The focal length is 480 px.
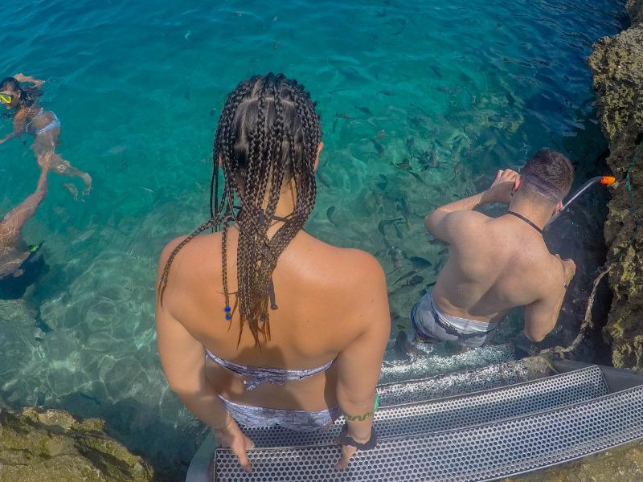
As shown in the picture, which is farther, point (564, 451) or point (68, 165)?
point (68, 165)

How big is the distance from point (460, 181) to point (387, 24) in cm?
438

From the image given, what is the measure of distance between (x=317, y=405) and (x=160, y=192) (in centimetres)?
462

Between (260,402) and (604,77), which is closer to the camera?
(260,402)

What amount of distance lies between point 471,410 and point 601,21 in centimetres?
915

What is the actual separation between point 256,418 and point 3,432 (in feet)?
6.16

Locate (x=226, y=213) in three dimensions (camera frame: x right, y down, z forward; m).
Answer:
(-0.33, -0.10, 1.61)

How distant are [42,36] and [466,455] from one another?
35.9ft

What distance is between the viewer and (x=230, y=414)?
2.56 metres

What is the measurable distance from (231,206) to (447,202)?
4.96 meters

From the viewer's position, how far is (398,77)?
7.88 metres

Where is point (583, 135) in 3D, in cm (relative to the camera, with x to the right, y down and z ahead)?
(358, -150, 705)

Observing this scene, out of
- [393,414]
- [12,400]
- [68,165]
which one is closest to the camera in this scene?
[393,414]

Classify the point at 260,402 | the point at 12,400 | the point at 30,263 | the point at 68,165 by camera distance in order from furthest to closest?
the point at 68,165 → the point at 30,263 → the point at 12,400 → the point at 260,402

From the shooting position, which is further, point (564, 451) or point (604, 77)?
point (604, 77)

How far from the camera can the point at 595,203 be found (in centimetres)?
583

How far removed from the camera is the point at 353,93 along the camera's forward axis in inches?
299

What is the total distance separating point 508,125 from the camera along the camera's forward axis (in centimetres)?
710

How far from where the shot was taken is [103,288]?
5326mm

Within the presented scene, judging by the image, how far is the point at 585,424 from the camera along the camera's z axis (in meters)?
2.85

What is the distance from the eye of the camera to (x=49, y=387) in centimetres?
463

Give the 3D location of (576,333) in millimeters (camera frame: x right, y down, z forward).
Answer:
(2284, 818, 4785)

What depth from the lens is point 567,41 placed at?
28.9ft
